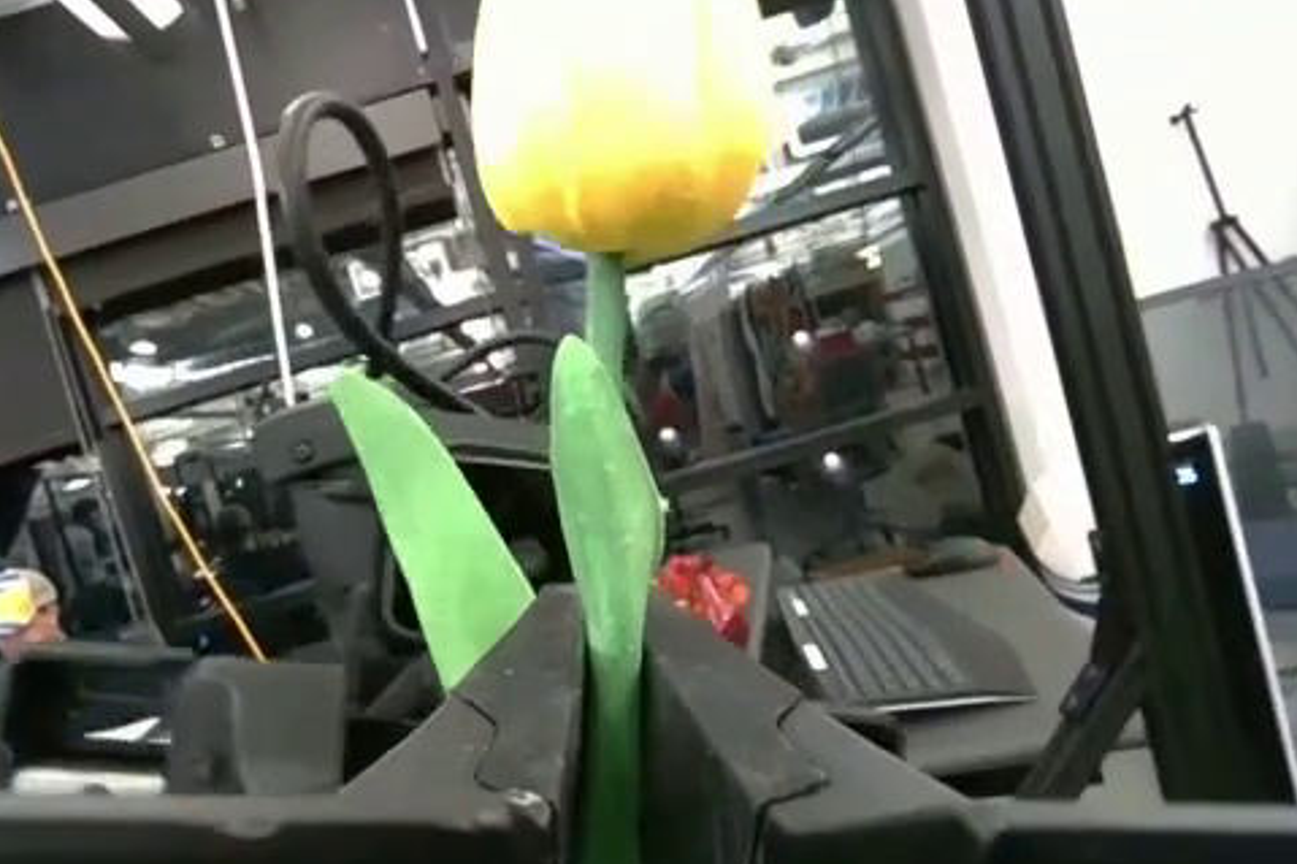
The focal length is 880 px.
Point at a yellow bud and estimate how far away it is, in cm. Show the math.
Pixel: (621, 52)
Edge pixels: (475, 115), (770, 115)
Size in the image = 770 - 475 = 295 px
Real size: about 3.3 cm
Distance = focal length * real size / size in the image = 880 * 3.3 / 295 = 9.8 cm
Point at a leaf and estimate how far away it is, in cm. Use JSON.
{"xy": [610, 502], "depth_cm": 9.1}
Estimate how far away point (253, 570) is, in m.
3.22
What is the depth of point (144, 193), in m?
2.91
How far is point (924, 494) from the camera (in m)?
3.45
